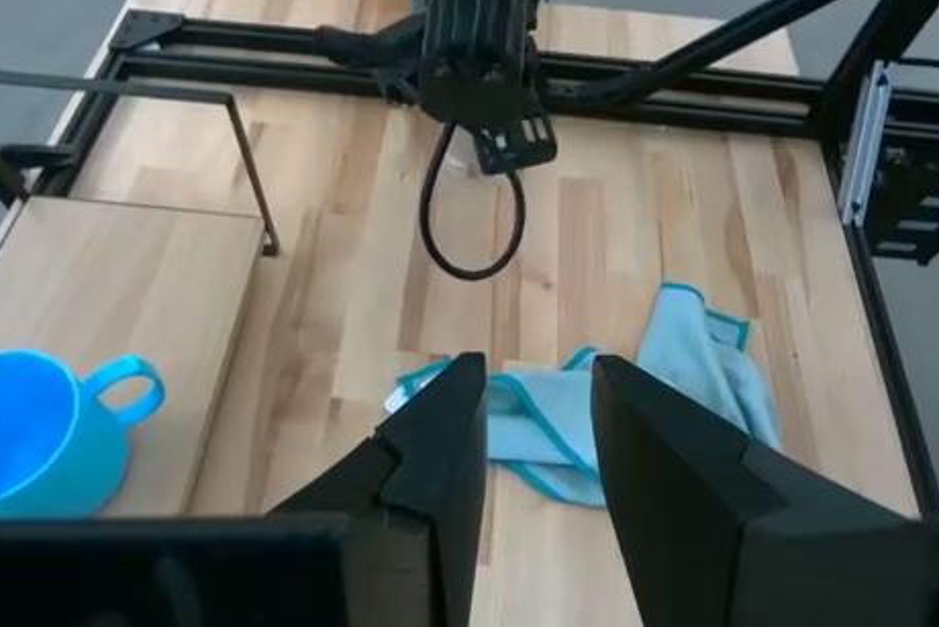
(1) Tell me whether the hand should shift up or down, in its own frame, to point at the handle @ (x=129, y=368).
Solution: You'd move down.
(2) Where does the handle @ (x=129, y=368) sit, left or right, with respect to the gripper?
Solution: The answer is left.
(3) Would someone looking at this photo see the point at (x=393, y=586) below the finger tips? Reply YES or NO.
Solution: YES.
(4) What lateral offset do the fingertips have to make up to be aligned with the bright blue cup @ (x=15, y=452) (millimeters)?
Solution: Around 304 millimeters to the left.
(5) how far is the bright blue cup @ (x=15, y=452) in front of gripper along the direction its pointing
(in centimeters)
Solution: Close to 24.9 centimeters.
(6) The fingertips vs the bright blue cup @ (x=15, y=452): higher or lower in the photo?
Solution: In the photo, the fingertips appear higher than the bright blue cup @ (x=15, y=452).
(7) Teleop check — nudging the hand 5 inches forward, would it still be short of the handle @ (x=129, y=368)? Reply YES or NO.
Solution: YES.
